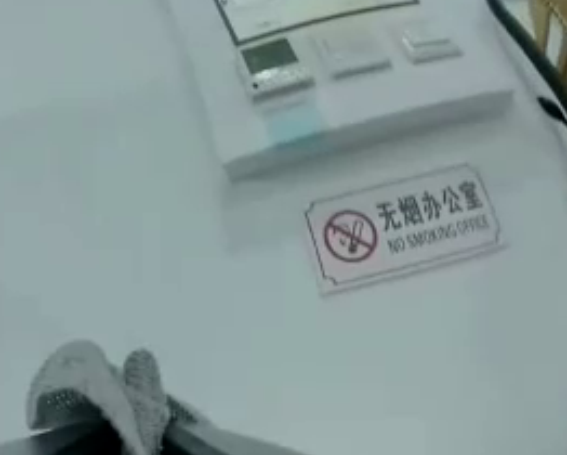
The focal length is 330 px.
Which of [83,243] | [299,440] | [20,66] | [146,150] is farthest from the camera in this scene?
[20,66]

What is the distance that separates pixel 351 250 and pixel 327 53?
0.872 ft

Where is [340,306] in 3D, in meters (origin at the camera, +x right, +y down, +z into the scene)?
(0.071, 0.093, 0.410)

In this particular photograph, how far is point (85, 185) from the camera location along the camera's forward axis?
0.44 meters

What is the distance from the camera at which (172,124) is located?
0.48m

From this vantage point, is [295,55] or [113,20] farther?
[113,20]

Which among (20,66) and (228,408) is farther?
(20,66)

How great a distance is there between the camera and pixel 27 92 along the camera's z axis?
1.625ft

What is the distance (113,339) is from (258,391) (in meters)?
0.20

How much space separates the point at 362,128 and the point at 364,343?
26.3cm

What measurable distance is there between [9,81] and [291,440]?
83.8cm

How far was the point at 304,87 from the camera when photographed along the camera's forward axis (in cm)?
44.0

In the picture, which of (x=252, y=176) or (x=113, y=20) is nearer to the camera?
(x=252, y=176)

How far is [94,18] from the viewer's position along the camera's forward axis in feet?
1.82

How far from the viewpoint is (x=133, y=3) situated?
1.846ft

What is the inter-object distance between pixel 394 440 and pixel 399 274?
19.6 centimetres

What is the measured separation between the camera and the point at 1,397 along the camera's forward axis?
1.071ft

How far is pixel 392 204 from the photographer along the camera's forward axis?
0.45 metres

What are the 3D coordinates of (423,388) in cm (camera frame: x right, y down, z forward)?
(17.7, 18.3, 38.6)

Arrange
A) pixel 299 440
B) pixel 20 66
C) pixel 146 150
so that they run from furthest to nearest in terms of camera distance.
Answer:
pixel 20 66 → pixel 146 150 → pixel 299 440

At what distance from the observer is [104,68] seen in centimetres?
51.1

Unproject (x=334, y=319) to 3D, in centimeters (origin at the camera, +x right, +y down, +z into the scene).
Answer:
(6.4, 10.8, 40.5)

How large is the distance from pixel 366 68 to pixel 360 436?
1.494 ft
